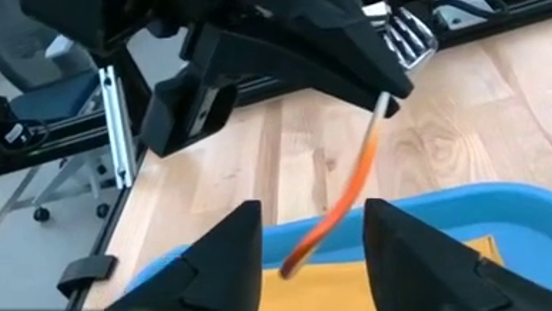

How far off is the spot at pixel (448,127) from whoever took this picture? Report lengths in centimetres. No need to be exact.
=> About 43 cm
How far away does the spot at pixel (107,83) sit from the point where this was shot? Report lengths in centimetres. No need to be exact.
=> About 56 cm
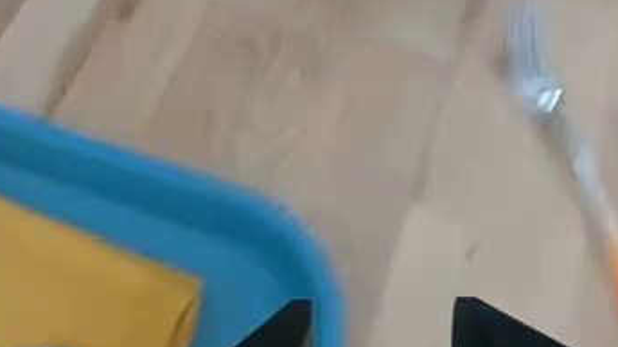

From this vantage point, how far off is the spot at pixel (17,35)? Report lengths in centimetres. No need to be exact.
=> About 32 cm
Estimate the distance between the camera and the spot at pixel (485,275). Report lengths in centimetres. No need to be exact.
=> About 28 cm
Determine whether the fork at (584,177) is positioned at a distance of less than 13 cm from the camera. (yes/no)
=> No
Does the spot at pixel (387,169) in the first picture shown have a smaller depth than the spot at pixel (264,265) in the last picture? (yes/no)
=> No
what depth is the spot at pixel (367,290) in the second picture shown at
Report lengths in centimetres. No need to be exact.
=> About 27 cm
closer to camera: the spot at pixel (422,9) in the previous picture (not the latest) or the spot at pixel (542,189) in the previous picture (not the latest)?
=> The spot at pixel (542,189) in the previous picture (not the latest)
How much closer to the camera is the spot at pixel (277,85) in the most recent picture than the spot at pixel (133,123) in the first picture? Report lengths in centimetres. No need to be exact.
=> 27 cm
